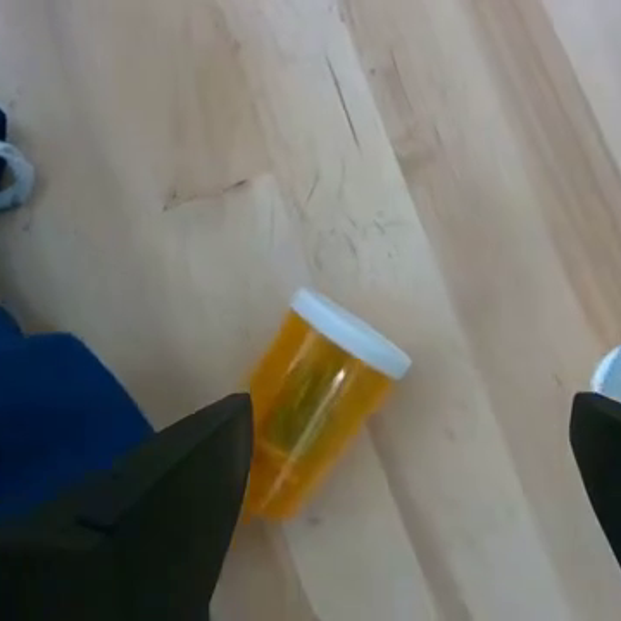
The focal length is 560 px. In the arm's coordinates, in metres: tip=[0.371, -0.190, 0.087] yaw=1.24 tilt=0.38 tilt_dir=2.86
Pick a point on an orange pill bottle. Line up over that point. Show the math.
Orange pill bottle: at (332, 368)
Spot straight below the gripper: (402, 383)
Gap right in the picture ≈ -0.022 m
Gap up in the picture ≈ 0.005 m
Picture right, in the arm's axes = (cos(yaw), sin(yaw)) = (cos(1.24), sin(1.24)) = (0.325, 0.946)
Picture up, in the arm's axes = (-sin(yaw), cos(yaw)) = (-0.946, 0.325)
Move = gap right × picture right + gap up × picture up = -0.022 × (0.325, 0.946) + 0.005 × (-0.946, 0.325) = (-0.012, -0.019) m
New position = tip + move = (0.371, -0.190) + (-0.012, -0.019) = (0.359, -0.209) m
Length of the move = √((-0.012)² + (-0.019)²) = 0.022 m
Lined up before the move (within 0.02 m)? 0.022 ≥ 0.02, so no
